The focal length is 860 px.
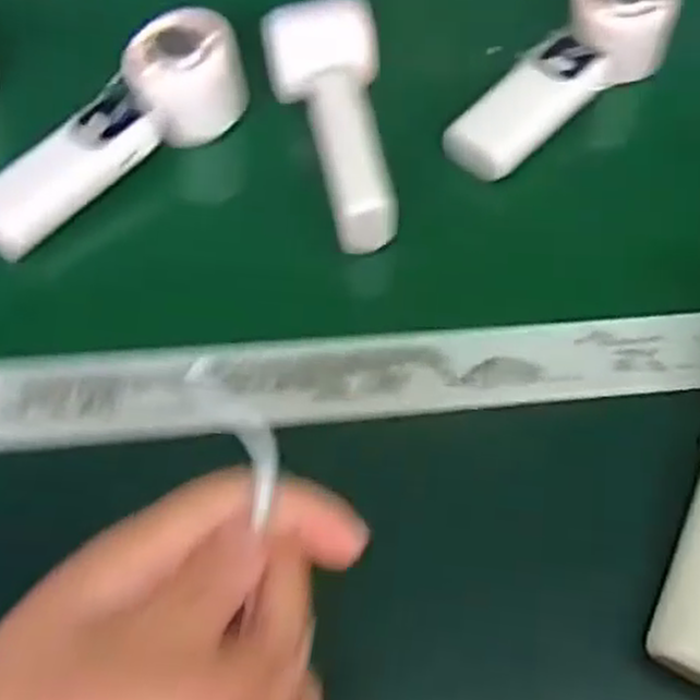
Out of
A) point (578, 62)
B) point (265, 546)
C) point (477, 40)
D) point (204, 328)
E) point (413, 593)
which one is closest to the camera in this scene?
point (265, 546)

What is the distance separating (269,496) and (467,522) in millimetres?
367

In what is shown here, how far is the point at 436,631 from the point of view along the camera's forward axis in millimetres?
598

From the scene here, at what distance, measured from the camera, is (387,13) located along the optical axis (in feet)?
2.646

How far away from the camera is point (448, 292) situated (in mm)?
626

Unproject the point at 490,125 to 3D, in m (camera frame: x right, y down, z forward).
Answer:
(0.078, -0.126, 0.465)

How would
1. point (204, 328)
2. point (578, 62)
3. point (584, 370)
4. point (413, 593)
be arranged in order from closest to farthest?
point (584, 370), point (578, 62), point (204, 328), point (413, 593)

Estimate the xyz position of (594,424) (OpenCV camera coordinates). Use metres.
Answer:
(0.169, 0.049, 0.597)

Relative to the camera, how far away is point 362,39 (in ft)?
1.586

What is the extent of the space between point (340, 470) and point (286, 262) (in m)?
0.143

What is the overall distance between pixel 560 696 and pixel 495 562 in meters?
0.090

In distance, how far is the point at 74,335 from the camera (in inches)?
19.02

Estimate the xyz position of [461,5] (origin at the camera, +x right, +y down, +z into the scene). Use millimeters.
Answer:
(112, -344, 816)

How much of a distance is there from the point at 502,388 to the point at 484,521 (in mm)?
212

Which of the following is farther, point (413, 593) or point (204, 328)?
point (413, 593)

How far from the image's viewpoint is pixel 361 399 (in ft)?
1.343

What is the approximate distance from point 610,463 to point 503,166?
238mm

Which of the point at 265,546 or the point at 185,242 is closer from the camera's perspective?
the point at 265,546

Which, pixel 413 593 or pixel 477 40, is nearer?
pixel 413 593

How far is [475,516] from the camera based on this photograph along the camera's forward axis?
1.983ft

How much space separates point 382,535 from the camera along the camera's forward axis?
59.5 centimetres

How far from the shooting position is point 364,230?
0.440 m
